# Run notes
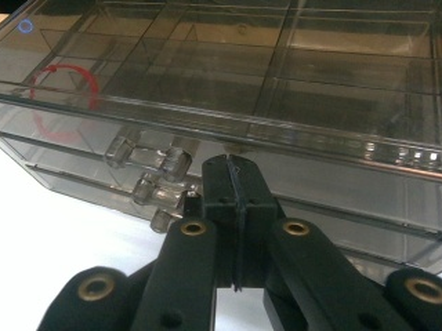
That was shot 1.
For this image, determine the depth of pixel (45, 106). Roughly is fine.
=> About 118 mm.
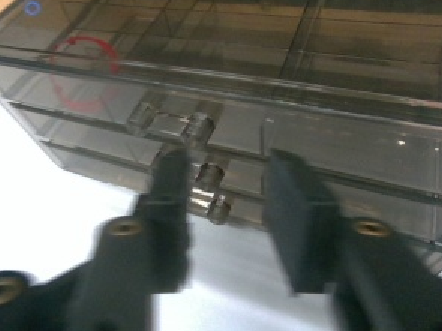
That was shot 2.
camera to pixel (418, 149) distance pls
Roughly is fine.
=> About 101 mm.
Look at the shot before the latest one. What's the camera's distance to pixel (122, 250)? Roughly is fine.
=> About 188 mm.
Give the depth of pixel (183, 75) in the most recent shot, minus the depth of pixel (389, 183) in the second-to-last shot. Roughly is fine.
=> 22 mm.
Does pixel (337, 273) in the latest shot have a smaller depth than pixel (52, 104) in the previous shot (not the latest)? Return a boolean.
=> True
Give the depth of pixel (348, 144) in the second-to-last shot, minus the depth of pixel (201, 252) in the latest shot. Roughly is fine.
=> -95 mm.
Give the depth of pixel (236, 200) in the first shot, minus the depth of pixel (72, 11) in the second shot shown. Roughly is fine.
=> -115 mm.
